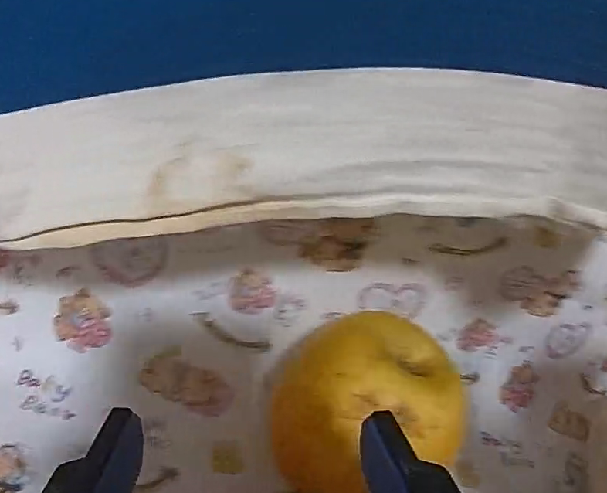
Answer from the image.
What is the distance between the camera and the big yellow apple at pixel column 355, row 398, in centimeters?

16.7cm

